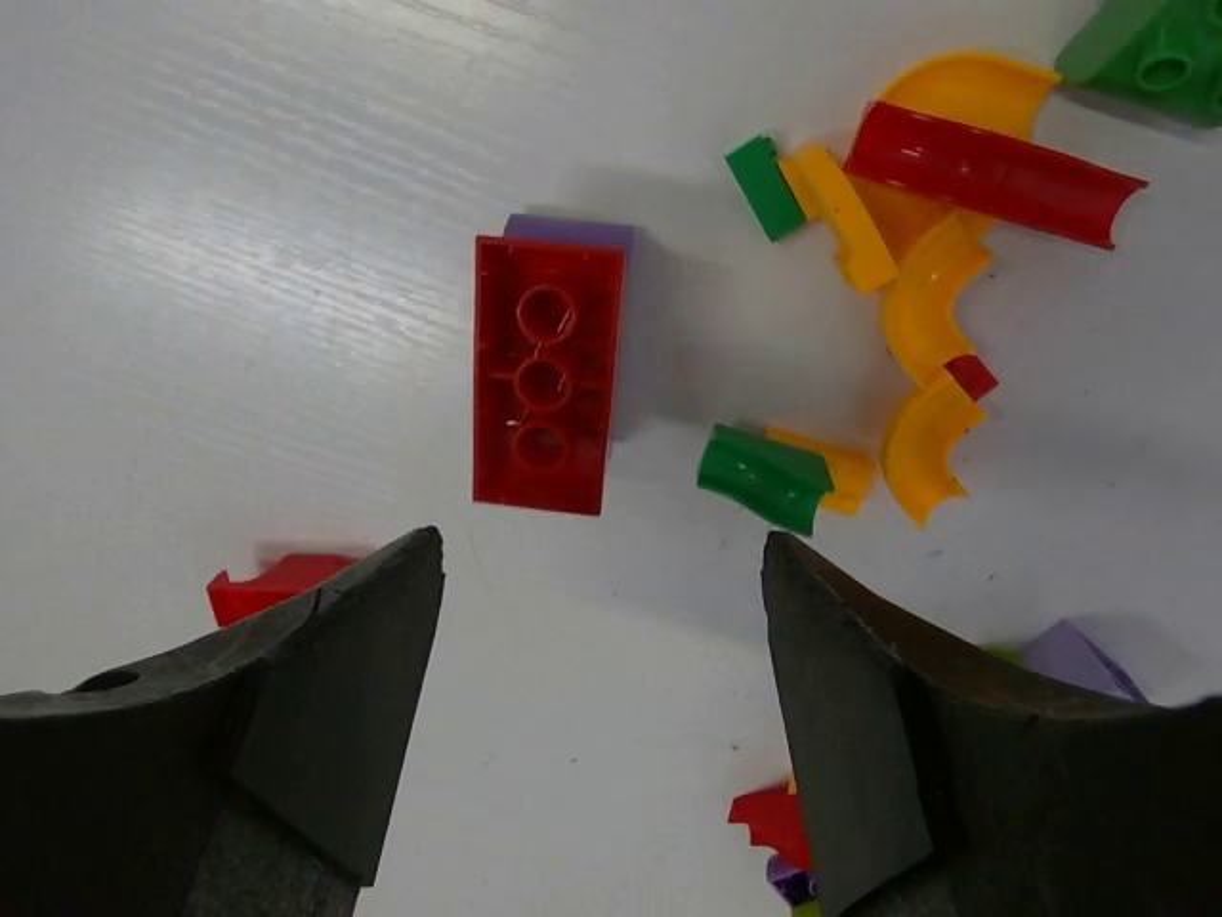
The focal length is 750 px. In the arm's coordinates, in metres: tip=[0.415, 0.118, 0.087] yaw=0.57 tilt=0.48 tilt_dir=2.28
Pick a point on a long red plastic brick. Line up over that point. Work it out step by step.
Long red plastic brick: at (978, 170)
Spot straight below the gripper: (628, 419)
Gap right in the picture ~ 0.078 m
Gap up in the picture ~ 0.069 m
Picture right, in the arm's axes = (cos(yaw), sin(yaw)) = (cos(0.57), sin(0.57)) = (0.842, 0.540)
Picture up, in the arm's axes = (-sin(yaw), cos(yaw)) = (-0.540, 0.842)
Move = gap right * picture right + gap up * picture up = 0.078 * (0.842, 0.540) + 0.069 * (-0.540, 0.842) = (0.028, 0.100) m
Target = tip + move = (0.415, 0.118) + (0.028, 0.100) = (0.443, 0.218) m
Length of the move = sqrt(0.028**2 + 0.100**2) = 0.104 m
Lined up before the move (within 0.02 m)? 0.104 >= 0.02, so no
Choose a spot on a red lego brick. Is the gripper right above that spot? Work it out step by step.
Red lego brick: at (545, 297)
Spot straight below the gripper: (628, 419)
Gap right in the picture ~ -0.015 m
Gap up in the picture ~ 0.043 m
Picture right, in the arm's axes = (cos(yaw), sin(yaw)) = (cos(0.57), sin(0.57)) = (0.842, 0.540)
Picture up, in the arm's axes = (-sin(yaw), cos(yaw)) = (-0.540, 0.842)
Move = gap right * picture right + gap up * picture up = -0.015 * (0.842, 0.540) + 0.043 * (-0.540, 0.842) = (-0.036, 0.028) m
Target = tip + move = (0.415, 0.118) + (-0.036, 0.028) = (0.379, 0.146) m
Length of the move = sqrt((-0.036)**2 + 0.028**2) = 0.046 m
Lined up (within 0.02 m)? 0.046 >= 0.02, so no
